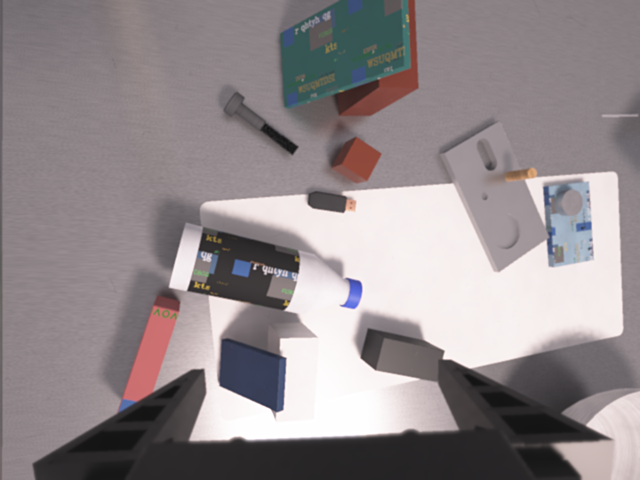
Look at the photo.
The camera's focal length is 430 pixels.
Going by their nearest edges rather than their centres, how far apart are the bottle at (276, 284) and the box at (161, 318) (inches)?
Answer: 0.6
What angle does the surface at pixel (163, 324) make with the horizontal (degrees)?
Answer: 0
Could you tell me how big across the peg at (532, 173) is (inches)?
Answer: 0.5
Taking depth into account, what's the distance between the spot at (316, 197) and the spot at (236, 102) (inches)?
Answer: 4.7
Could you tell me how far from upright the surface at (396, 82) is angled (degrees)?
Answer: 90
